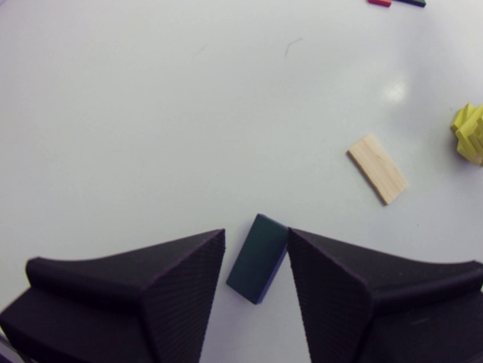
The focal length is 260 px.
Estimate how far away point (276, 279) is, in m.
0.131
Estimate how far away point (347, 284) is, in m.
0.055
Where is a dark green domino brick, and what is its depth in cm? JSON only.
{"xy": [258, 258], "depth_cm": 12.9}
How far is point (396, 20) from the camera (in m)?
0.172
